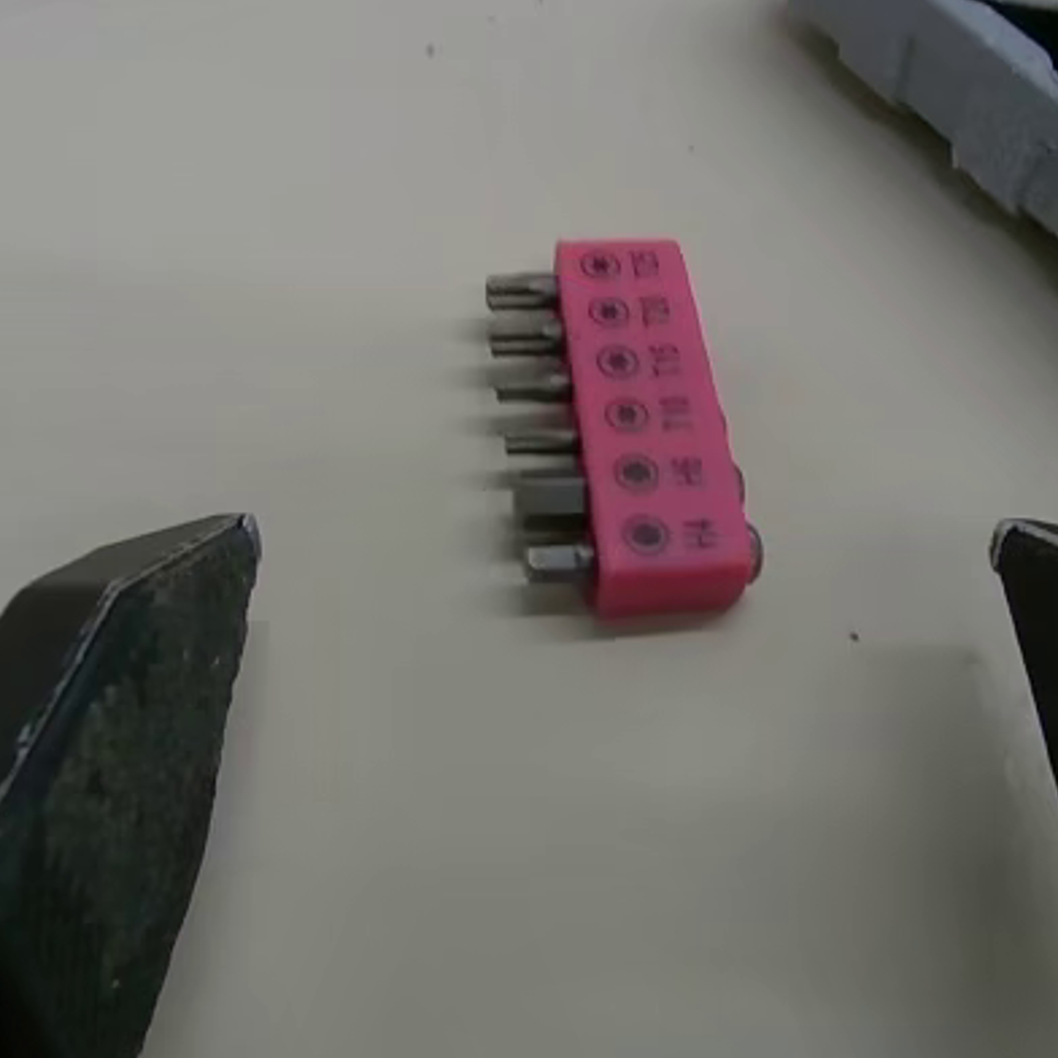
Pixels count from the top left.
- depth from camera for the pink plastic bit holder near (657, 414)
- Approx. 110 millimeters
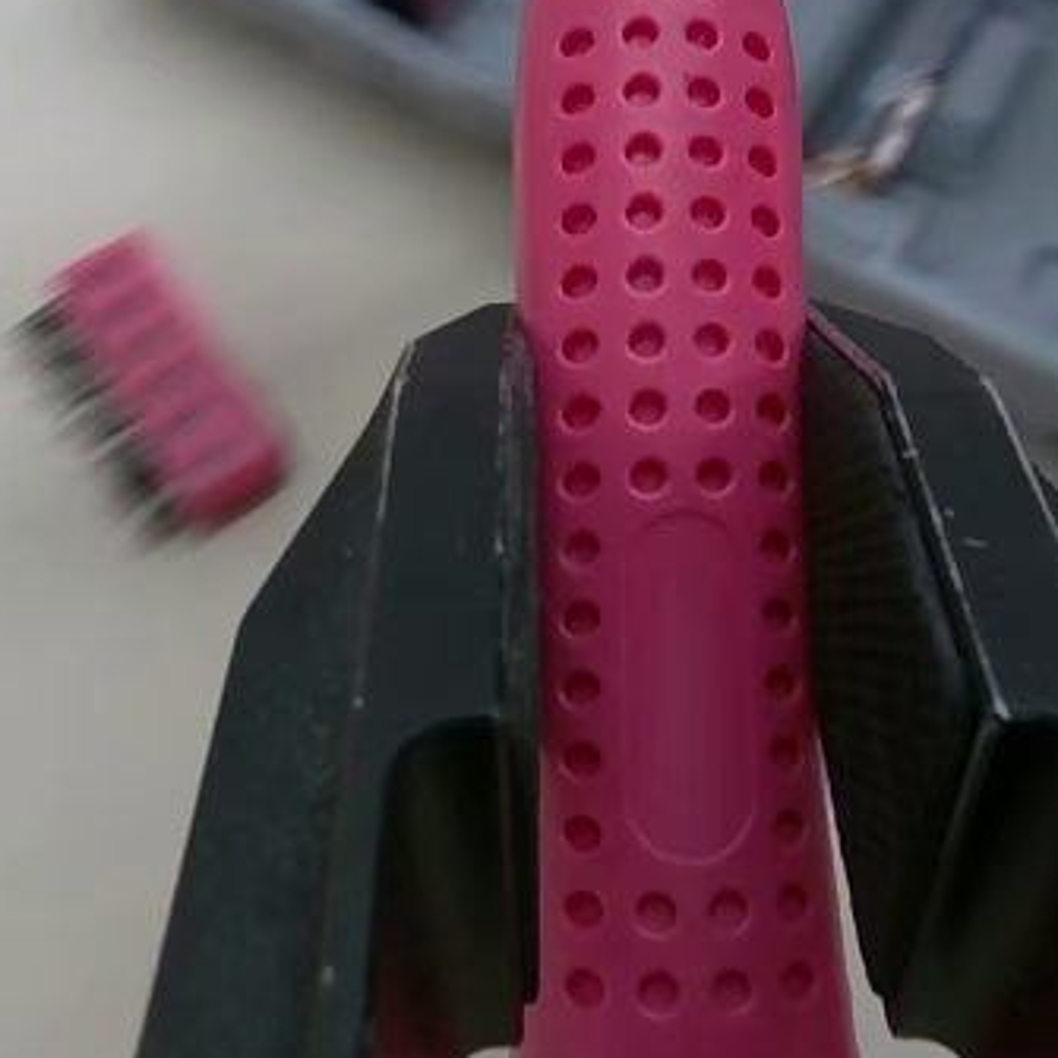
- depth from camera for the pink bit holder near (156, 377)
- Approx. 198 millimeters
